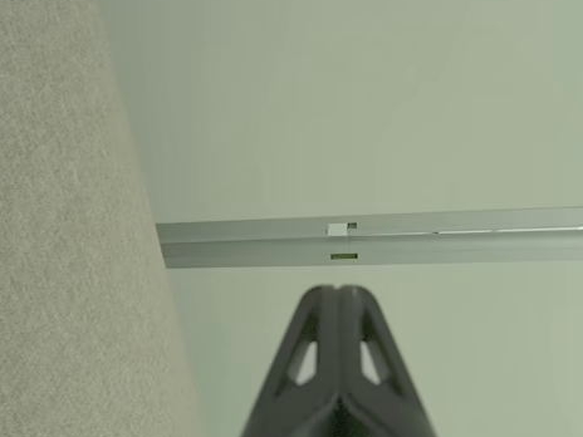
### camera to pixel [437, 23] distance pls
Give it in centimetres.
Approximately 64.9 centimeters

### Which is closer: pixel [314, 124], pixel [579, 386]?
Pixel [314, 124]

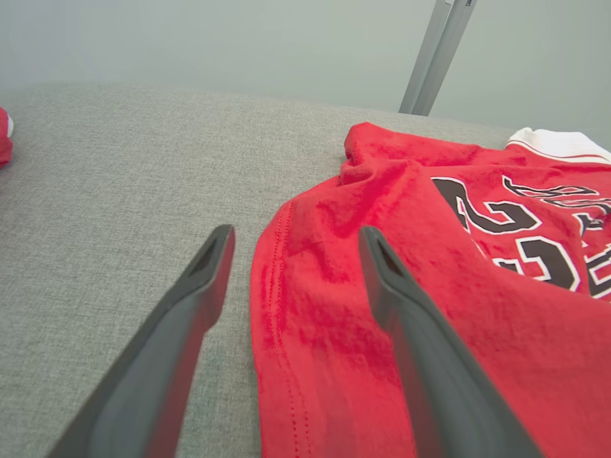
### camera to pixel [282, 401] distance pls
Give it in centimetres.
Approximately 12.5 centimeters

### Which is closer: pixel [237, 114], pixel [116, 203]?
Pixel [116, 203]

